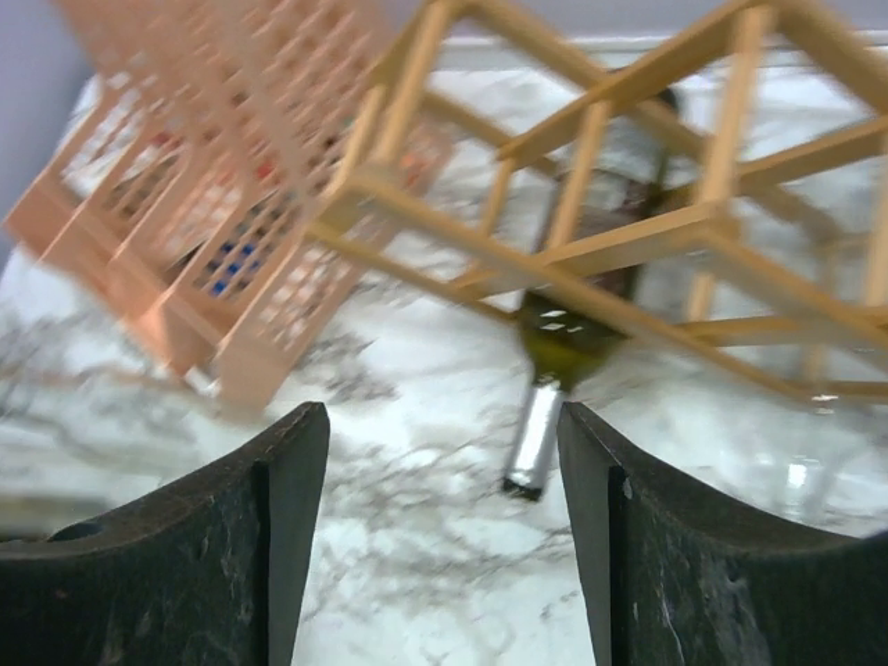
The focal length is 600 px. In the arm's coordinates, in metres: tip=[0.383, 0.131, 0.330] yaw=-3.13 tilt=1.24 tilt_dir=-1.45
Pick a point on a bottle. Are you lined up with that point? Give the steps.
Bottle: pixel (572, 343)
Going straight down, the gripper lands at: (593, 507)
Offset right in the image ~ 0.006 m (as if seen from straight overhead; perspective puts the point's pixel left of the landing spot)
Offset up in the image ~ 0.091 m
Image right, in the arm's axes = (cos(yaw), sin(yaw)) = (cos(-3.13), sin(-3.13)) = (-1.000, -0.012)
Image up, in the arm's axes = (-sin(yaw), cos(yaw)) = (0.012, -1.000)
Move = offset right * image right + offset up * image up = 0.006 * (-1.000, -0.012) + 0.091 * (0.012, -1.000) = (-0.005, -0.091) m
Goal = tip + move = (0.383, 0.131) + (-0.005, -0.091) = (0.378, 0.040) m
Distance to move = sqrt((-0.005)**2 + (-0.091)**2) = 0.091 m
Lined up (within 0.02 m)? 0.091 >= 0.02, so no
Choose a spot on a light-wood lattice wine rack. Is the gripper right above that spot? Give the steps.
Light-wood lattice wine rack: pixel (873, 326)
Going straight down, the gripper lands at: (593, 507)
Offset right in the image ~ 0.143 m
Offset up in the image ~ 0.056 m
Image right, in the arm's axes = (cos(yaw), sin(yaw)) = (cos(-3.13), sin(-3.13)) = (-1.000, -0.012)
Image up, in the arm's axes = (-sin(yaw), cos(yaw)) = (0.012, -1.000)
Move = offset right * image right + offset up * image up = 0.143 * (-1.000, -0.012) + 0.056 * (0.012, -1.000) = (-0.142, -0.058) m
Goal = tip + move = (0.383, 0.131) + (-0.142, -0.058) = (0.241, 0.073) m
Distance to move = sqrt((-0.142)**2 + (-0.058)**2) = 0.153 m
Lined up (within 0.02 m)? 0.153 >= 0.02, so no
